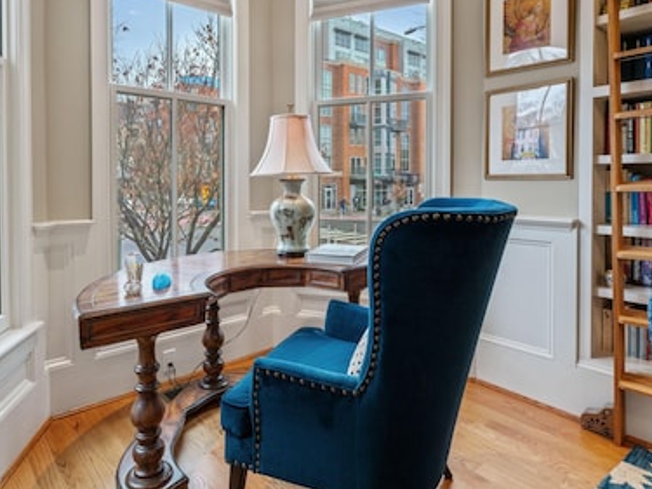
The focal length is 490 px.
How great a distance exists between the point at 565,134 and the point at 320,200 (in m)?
1.46

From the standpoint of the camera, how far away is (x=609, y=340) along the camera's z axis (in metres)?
2.56

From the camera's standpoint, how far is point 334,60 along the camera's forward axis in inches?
121

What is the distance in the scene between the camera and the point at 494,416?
257 cm

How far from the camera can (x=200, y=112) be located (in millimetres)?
2886

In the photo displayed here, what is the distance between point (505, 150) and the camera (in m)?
2.65

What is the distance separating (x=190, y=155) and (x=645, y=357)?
2.55m

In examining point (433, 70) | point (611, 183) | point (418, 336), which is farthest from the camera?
point (433, 70)

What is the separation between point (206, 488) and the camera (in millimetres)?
1942

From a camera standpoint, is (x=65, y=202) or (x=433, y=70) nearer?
(x=65, y=202)

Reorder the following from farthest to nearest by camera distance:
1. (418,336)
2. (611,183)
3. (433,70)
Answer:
1. (433,70)
2. (611,183)
3. (418,336)

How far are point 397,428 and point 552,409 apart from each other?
62.6 inches

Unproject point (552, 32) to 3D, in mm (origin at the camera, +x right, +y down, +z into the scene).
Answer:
(1115, -1063, 2426)

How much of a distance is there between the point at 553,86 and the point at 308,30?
148 centimetres

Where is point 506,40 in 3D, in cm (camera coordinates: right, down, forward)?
(95, -108, 257)

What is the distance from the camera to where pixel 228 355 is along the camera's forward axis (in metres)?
3.09

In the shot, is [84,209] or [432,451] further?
[84,209]

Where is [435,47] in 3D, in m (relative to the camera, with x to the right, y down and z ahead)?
(0.63, -1.15, 2.78)

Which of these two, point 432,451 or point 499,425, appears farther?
point 499,425

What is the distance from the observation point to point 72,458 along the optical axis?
2.07 metres

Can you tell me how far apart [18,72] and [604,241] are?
9.29ft

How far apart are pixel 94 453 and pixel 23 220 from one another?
1.05 m

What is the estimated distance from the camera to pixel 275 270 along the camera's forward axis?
89.5 inches
